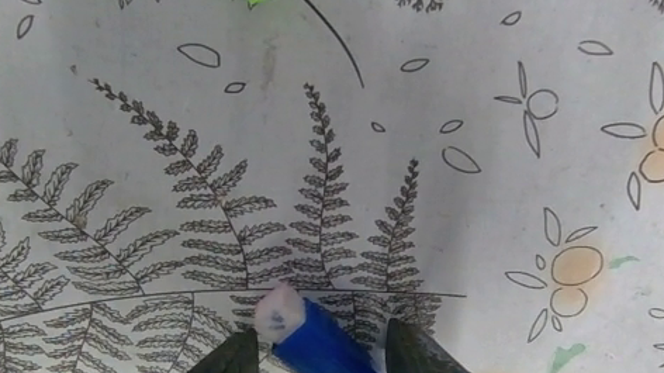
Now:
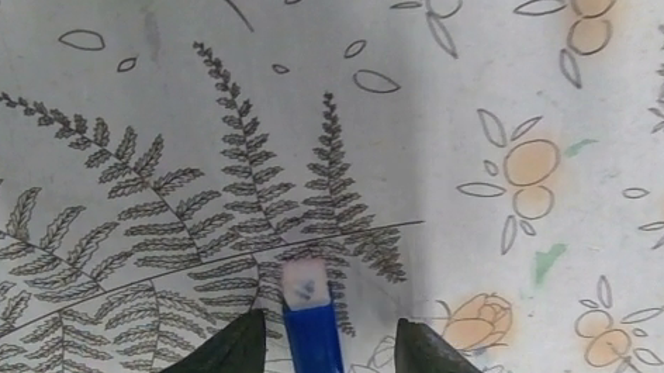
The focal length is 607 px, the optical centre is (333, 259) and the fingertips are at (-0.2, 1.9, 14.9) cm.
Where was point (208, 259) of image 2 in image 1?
[255, 286]
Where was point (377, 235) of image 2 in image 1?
[420, 300]
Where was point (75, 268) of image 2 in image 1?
[121, 265]
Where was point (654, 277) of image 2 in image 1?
out of view
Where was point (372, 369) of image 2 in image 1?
out of view
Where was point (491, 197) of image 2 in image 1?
[533, 289]
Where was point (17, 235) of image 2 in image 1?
[74, 221]
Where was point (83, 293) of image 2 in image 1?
[122, 291]
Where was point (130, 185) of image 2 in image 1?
[201, 199]
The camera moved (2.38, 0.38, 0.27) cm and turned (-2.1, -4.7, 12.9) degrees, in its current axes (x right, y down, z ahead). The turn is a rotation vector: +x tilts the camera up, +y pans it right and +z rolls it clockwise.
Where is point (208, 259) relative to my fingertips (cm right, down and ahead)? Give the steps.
In image 1: (255, 286)
Lens distortion: small
With the camera's turn undone = (255, 286) rotated by (2.1, 4.7, -12.9) degrees = (310, 275)
Disparity in x = 310 - 208 = 102 px
Pixels from centre = 310 - 333 = -23 px
Depth = (focal length * move right - pixels from centre * move ahead) / disparity = (607 * 2.38 - (-23) * 0.27) / 102 = (1444.66 - (-6.21)) / 102 = 1450.87 / 102 = 14.2 cm
Right of the camera = (x - centre x) * depth / focal length = (208 - 333) * 14.2 / 607 = -2.9 cm
Down from the camera = (y - centre y) * depth / focal length = (259 - 259) * 14.2 / 607 = 0.0 cm
From the fingertips = (right, down, depth) - fingertips = (-2.9, 0.0, 14.2) - (-0.2, 1.9, 14.9) = (-2.7, -1.9, -0.7) cm
Between the fingers? maybe
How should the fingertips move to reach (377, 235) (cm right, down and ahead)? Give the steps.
In image 1: (420, 300)
Lens distortion: small
With the camera's turn undone = (420, 300) rotated by (2.1, 4.7, -12.9) degrees = (476, 252)
Disparity in x = 476 - 377 = 99 px
Pixels from centre = 476 - 333 = 143 px
Depth = (focal length * move right - pixels from centre * move ahead) / disparity = (607 * 2.38 - 143 * 0.27) / 99 = (1444.66 - 38.61) / 99 = 1406.05 / 99 = 14.2 cm
Right of the camera = (x - centre x) * depth / focal length = (377 - 333) * 14.2 / 607 = 1.0 cm
Down from the camera = (y - centre y) * depth / focal length = (235 - 259) * 14.2 / 607 = -0.6 cm
From the fingertips = (right, down, depth) - fingertips = (1.0, -0.6, 14.2) - (-0.2, 1.9, 14.9) = (1.2, -2.5, -0.7) cm
Between the fingers? no
